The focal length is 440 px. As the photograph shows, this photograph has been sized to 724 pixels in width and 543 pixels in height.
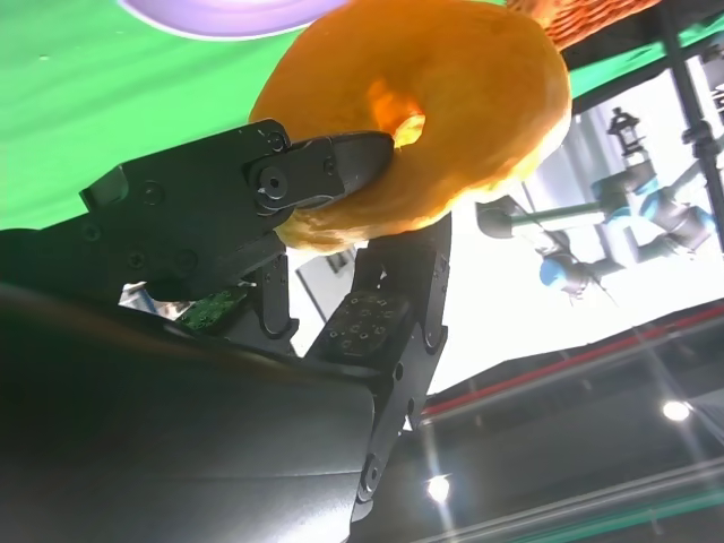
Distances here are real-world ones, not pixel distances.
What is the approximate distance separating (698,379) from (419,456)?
6.592 feet

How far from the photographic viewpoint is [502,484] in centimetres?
286.3

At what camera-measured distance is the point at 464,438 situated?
3399 millimetres

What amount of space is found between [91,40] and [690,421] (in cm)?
334.0

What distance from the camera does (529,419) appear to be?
3321mm

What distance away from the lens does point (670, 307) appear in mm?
1727

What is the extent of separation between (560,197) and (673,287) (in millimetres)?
567

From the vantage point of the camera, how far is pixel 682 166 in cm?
157.7

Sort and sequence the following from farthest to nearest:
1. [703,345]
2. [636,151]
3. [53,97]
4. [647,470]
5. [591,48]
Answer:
[703,345] → [647,470] → [636,151] → [591,48] → [53,97]

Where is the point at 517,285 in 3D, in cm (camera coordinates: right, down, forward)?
(63.2, 6.5, 185.6)

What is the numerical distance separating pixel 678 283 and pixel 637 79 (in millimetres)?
965

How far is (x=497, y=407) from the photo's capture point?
138.87 inches

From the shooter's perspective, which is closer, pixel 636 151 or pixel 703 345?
pixel 636 151

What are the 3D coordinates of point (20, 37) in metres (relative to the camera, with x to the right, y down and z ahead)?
(-0.144, -0.096, 0.181)

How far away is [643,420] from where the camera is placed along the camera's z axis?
277.6 centimetres

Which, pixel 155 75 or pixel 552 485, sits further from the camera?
pixel 552 485

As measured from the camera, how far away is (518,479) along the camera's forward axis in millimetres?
2840

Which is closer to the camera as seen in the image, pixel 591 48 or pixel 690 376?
pixel 591 48

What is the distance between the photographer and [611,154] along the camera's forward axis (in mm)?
1418

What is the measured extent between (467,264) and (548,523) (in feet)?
5.013

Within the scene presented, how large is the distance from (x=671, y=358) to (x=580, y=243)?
2165 millimetres

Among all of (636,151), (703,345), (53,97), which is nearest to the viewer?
(53,97)

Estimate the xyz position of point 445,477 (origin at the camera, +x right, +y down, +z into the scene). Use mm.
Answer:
(524, 1408, 2966)
